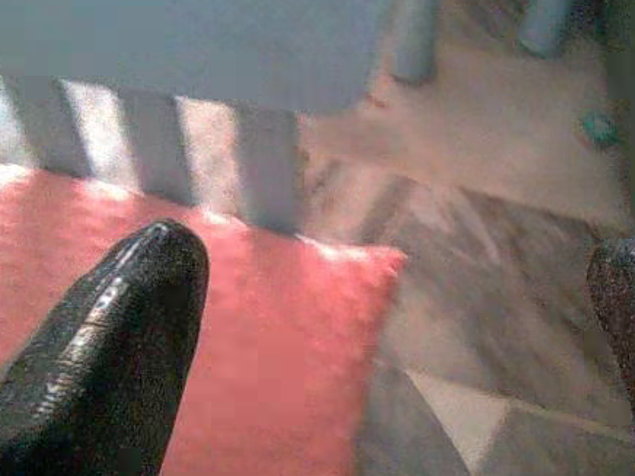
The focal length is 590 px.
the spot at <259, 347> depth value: 41 centimetres
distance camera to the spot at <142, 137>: 46 centimetres
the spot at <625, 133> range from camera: 85 centimetres
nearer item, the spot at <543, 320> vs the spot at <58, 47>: The spot at <58, 47>
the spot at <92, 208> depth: 47 centimetres
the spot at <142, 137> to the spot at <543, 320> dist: 60 centimetres
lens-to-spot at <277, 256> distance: 45 centimetres
